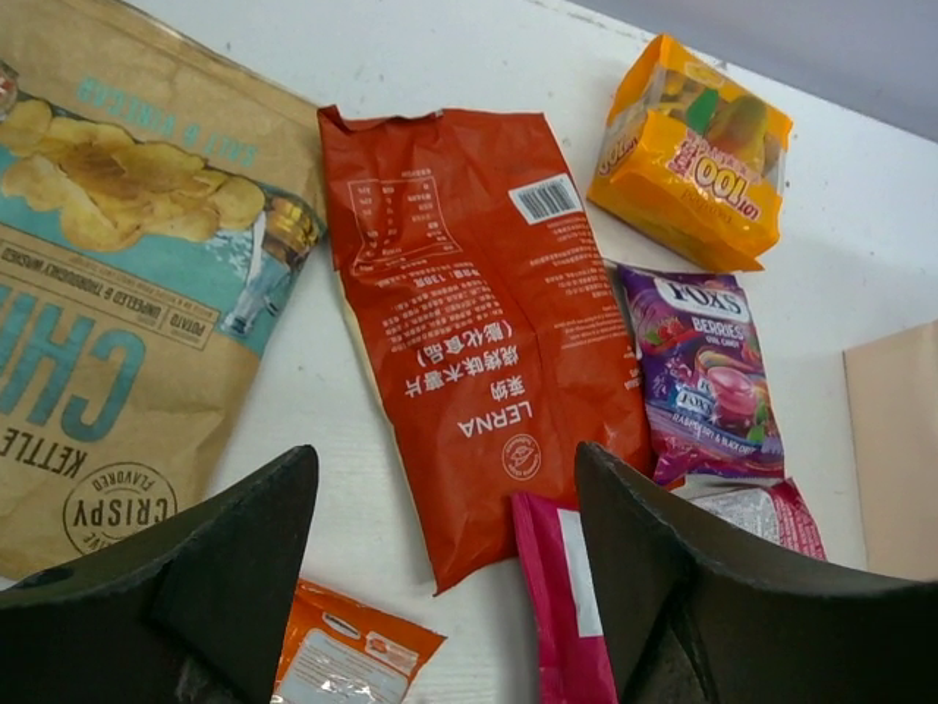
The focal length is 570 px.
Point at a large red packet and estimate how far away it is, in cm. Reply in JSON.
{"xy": [477, 330], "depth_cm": 33.3}
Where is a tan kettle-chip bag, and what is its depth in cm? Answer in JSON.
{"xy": [116, 295], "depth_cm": 27.1}
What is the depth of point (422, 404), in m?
0.319
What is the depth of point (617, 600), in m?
0.110
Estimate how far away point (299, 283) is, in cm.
34.1
